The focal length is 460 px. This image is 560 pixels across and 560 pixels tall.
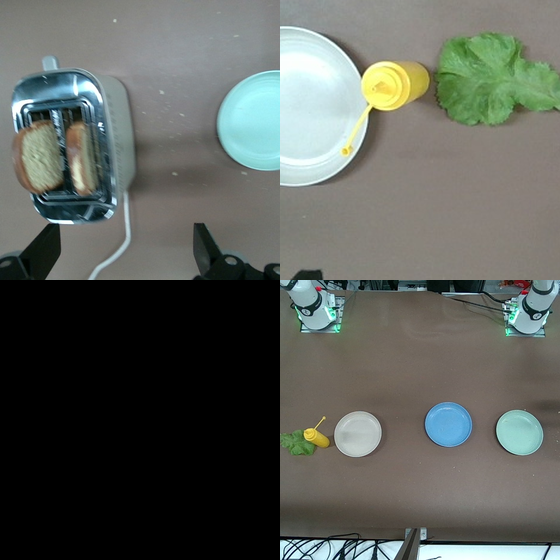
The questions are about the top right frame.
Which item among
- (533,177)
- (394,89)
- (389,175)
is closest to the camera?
(394,89)

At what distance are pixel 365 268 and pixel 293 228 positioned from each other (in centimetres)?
10.9

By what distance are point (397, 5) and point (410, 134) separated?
6.38 inches

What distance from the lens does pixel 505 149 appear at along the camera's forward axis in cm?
57.8

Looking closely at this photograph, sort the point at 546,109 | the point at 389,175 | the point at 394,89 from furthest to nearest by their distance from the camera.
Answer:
the point at 389,175, the point at 546,109, the point at 394,89

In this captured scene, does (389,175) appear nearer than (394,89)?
No

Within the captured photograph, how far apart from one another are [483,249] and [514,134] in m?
0.157

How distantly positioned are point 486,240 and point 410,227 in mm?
100

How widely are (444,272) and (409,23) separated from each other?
326 mm

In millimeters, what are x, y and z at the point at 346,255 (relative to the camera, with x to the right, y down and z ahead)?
(-95, 153, 648)

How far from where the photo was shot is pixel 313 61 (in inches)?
23.60

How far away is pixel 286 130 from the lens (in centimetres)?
62.3

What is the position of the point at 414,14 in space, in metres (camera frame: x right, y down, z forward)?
(-0.006, -0.155, 0.573)

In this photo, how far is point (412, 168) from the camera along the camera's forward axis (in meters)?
0.608

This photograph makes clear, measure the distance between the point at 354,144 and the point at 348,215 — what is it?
0.104 meters

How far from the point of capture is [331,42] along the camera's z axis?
0.572m

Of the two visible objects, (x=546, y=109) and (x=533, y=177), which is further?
(x=533, y=177)

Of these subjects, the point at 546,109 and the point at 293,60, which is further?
the point at 293,60

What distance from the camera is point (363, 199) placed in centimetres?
62.9

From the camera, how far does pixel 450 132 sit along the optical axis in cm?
58.9

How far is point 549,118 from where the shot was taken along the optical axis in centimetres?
56.1

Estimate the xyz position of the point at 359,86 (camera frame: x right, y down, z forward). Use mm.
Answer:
(-72, -66, 583)

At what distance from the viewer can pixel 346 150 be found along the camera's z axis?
1.930ft
